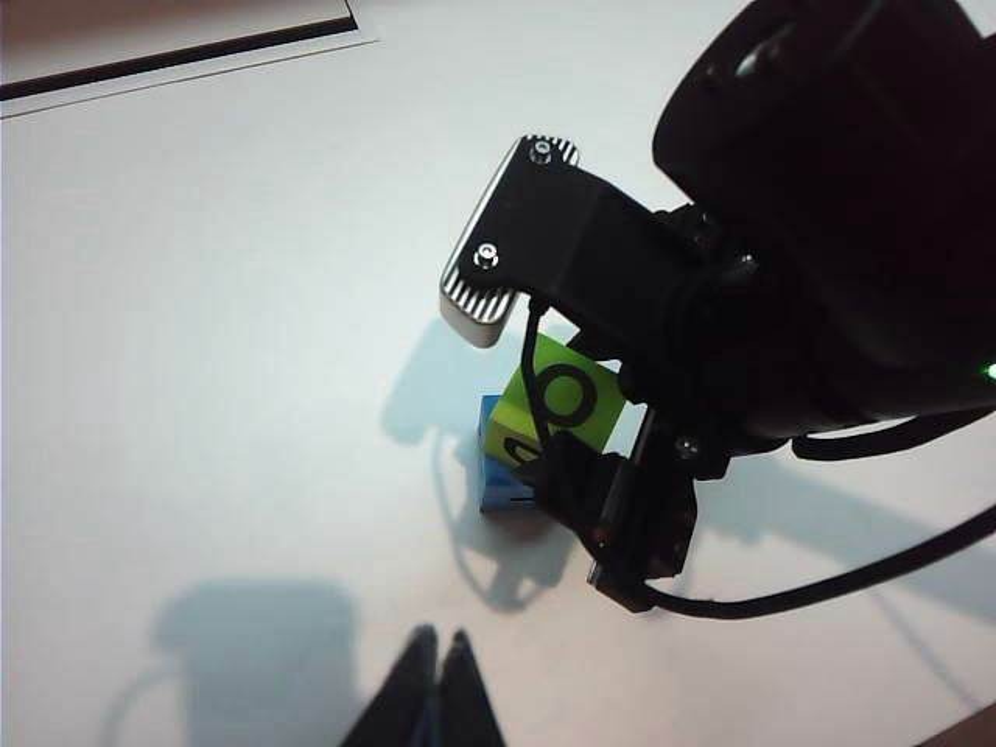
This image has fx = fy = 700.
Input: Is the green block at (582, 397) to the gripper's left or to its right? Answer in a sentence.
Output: To line up with the green block at (582, 397), the gripper must shift right.
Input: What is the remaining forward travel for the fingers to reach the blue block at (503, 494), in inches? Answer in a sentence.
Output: Depth-wise, along the approach, the blue block at (503, 494) lies in front of the fingers by 8.9 in.
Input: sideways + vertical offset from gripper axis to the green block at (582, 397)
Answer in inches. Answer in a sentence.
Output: In the end effector's frame, pointing the fingers straight at the green block at (582, 397) calls for a shift of 1.6 in to the right and 3.3 in down.
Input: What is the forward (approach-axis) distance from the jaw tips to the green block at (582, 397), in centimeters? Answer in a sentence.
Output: In the pointing direction, the distance still to close between the jaws and the green block at (582, 397) is 20.8 cm.
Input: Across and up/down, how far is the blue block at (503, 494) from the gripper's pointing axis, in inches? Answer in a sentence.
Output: The sideways and vertical offset from the gripper's axis to the blue block at (503, 494) is 0.1 in to the right and 6.0 in down.
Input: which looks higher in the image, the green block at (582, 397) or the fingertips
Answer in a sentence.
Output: In the image, the green block at (582, 397) appears higher than the fingertips.
